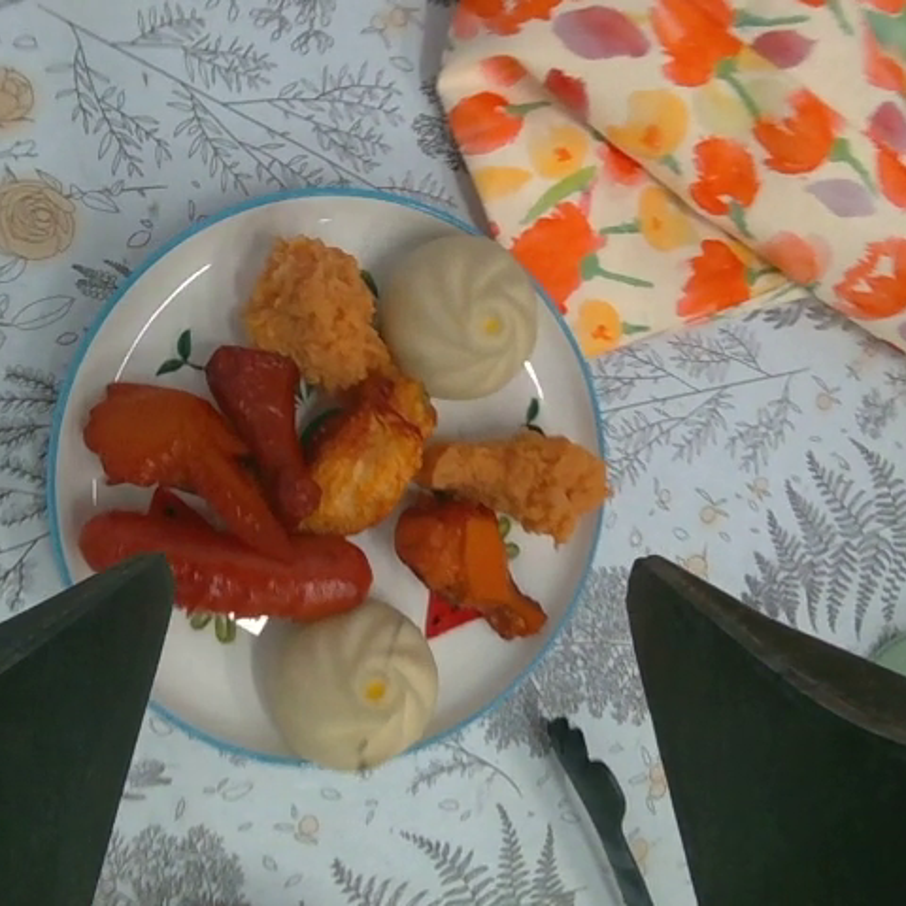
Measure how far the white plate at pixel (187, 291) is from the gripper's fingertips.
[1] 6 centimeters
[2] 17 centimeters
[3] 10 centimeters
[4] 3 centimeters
2
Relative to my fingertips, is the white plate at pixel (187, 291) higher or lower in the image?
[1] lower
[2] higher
2
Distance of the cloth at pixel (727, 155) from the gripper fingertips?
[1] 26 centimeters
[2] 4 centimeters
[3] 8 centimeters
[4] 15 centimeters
1
